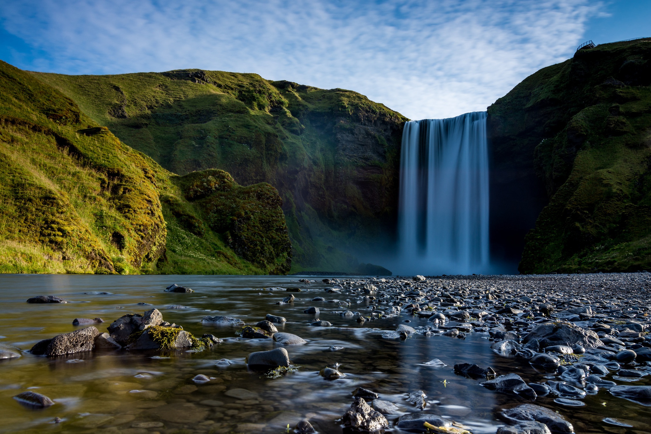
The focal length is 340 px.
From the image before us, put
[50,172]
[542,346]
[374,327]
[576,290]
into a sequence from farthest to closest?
[50,172], [576,290], [374,327], [542,346]

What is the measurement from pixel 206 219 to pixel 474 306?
155ft

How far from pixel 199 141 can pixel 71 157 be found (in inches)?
1687

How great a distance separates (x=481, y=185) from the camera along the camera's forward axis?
2778 inches

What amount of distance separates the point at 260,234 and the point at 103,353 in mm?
50711

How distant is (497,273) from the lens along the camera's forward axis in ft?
243

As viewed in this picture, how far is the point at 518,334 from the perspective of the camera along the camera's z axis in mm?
6055

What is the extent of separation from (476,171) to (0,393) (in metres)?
76.2

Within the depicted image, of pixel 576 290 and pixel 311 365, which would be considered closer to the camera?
pixel 311 365

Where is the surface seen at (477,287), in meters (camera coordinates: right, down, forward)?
(8.35, 3.88, 18.45)

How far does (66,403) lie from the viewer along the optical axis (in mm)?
2633

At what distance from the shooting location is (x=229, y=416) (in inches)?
99.7

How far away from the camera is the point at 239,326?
255 inches

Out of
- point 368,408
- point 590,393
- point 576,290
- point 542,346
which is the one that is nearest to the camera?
point 368,408

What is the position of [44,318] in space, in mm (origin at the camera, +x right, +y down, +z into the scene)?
(-5477, 1984, 6566)

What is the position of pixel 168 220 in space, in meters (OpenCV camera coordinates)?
(-21.37, 0.43, 45.78)

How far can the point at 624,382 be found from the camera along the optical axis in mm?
3562

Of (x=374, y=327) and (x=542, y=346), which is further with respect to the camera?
(x=374, y=327)

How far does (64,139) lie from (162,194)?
1603 centimetres

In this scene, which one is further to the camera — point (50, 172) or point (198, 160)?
point (198, 160)

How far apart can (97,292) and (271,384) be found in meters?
12.0

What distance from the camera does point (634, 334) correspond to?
5711 mm

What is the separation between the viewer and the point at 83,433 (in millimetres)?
2150
